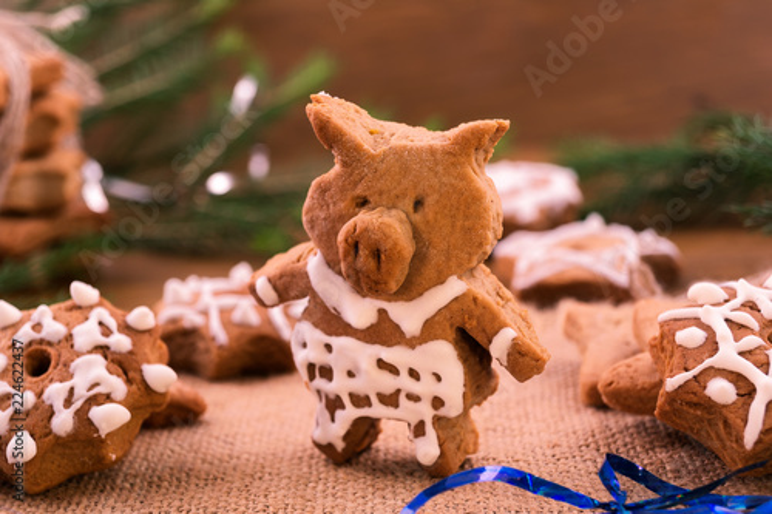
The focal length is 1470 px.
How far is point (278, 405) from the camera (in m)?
0.448
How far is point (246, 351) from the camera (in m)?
0.470
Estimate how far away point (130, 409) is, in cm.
38.4
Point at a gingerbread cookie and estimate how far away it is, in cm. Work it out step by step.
Position in the image: (402, 286)
Edge pixels: (389, 122), (433, 474)
Span in pixels = √((433 − 389)² + (474 − 122)²) = 355 px
True span ≈ 9.0 cm
Depth = focal length × true span ÷ span in pixels = 1470 × 9.0 ÷ 355 = 37.3 cm
